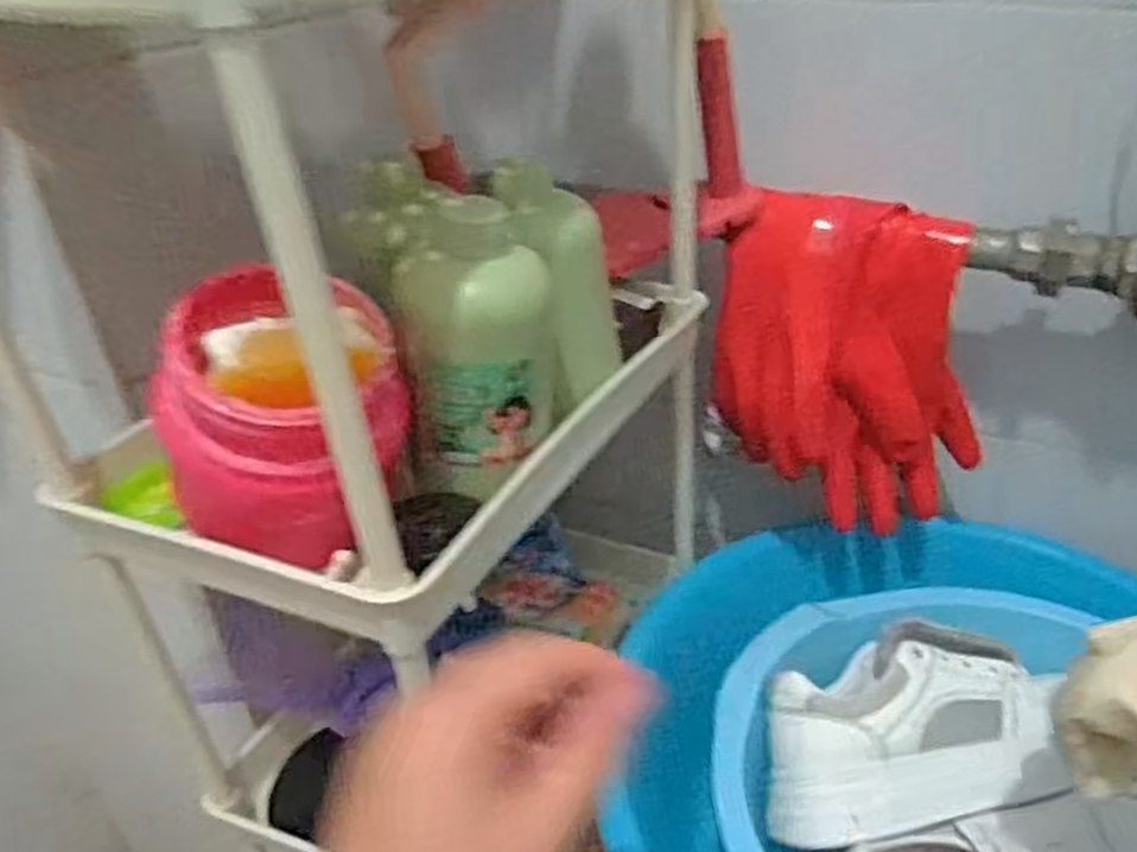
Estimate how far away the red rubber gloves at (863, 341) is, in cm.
64.1
